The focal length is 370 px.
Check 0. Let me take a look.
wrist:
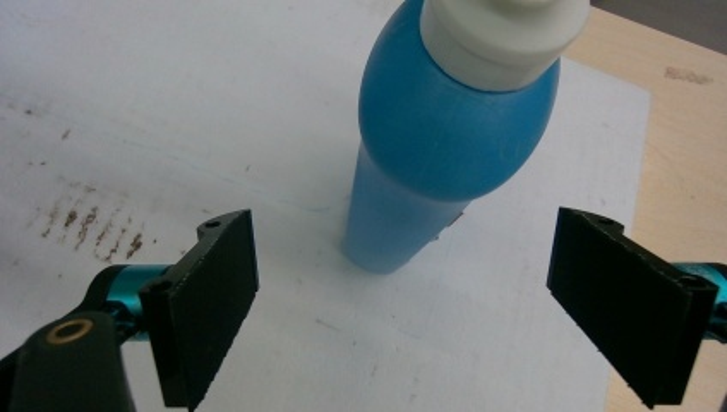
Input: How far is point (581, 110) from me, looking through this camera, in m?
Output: 0.303 meters.
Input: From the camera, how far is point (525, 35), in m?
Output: 0.071 meters.
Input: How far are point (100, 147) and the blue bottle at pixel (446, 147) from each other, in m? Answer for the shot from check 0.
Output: 0.260 meters.
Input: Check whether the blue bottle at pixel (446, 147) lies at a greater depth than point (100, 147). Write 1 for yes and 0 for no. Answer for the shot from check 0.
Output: 0
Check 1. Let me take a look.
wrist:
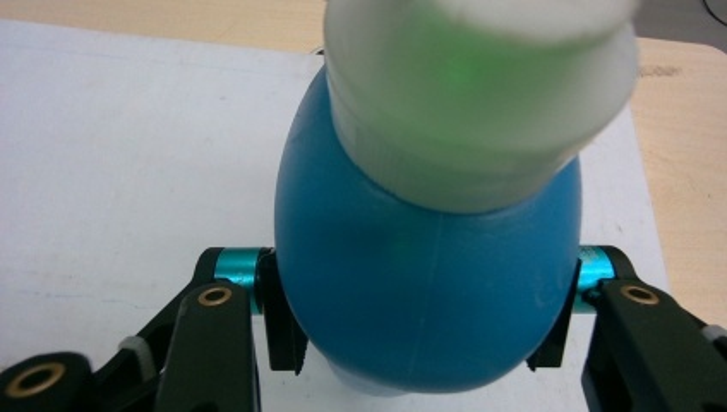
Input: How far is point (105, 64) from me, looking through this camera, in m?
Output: 0.288 meters.
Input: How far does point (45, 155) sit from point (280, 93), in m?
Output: 0.164 meters.
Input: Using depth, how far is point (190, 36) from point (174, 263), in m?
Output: 0.215 meters.
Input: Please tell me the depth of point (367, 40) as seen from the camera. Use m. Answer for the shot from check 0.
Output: 0.300 meters.
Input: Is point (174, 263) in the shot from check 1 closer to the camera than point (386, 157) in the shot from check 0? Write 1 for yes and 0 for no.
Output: 0
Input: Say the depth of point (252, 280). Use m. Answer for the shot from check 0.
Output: 0.108 meters.
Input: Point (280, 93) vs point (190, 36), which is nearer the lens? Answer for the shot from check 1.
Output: Point (280, 93).
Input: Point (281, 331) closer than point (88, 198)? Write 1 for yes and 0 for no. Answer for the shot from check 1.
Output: 1
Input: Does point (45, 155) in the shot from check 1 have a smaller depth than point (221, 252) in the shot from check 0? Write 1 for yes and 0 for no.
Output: 0
